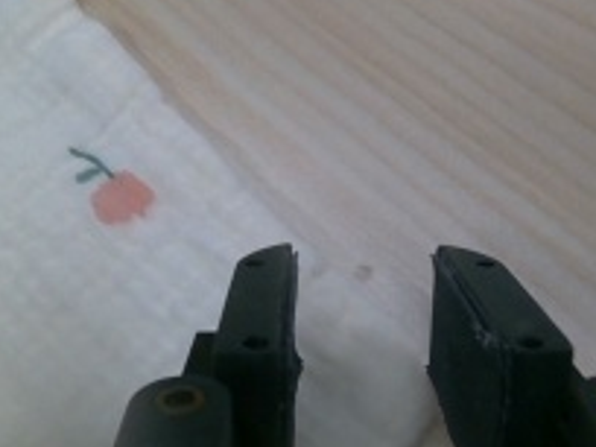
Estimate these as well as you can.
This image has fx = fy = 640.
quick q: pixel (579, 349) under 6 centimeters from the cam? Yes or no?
No.
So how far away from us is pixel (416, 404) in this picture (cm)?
11.4 centimeters.
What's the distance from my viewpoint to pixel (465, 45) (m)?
I'd estimate 0.144 meters.
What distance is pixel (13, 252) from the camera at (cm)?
Approximately 14.6 centimeters.
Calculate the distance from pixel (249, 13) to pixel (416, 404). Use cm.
approx 10.4 centimeters
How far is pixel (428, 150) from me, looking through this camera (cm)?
Around 13.5 centimeters.
